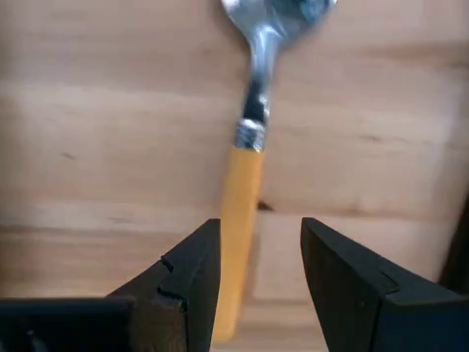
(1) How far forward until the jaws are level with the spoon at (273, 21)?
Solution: approx. 2.5 cm
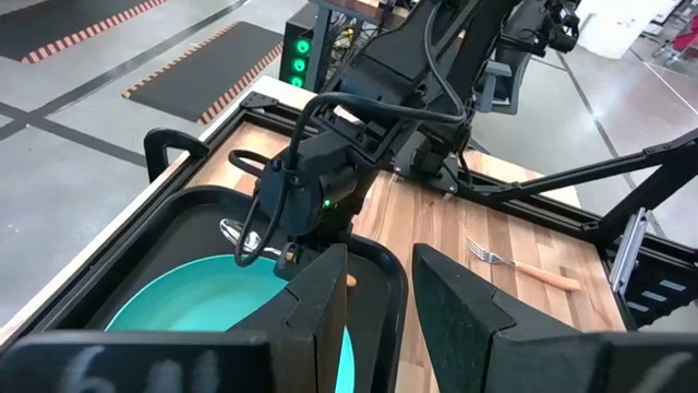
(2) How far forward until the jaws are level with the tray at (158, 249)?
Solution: approx. 30.6 cm
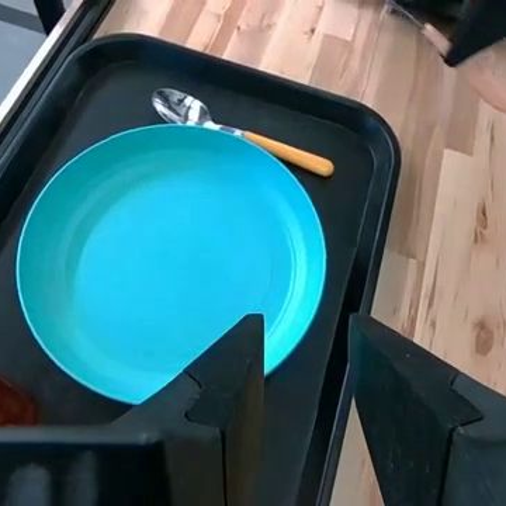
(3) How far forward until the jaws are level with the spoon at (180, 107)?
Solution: approx. 38.7 cm
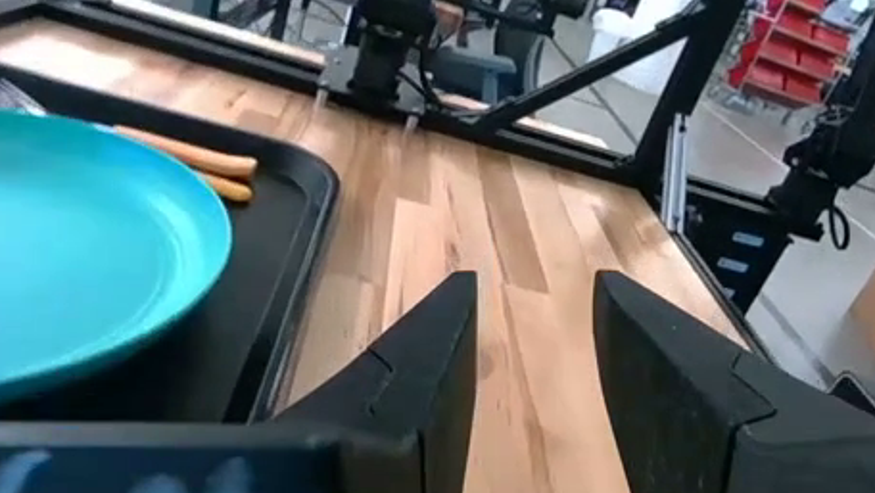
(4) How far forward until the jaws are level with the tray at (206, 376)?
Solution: approx. 16.5 cm
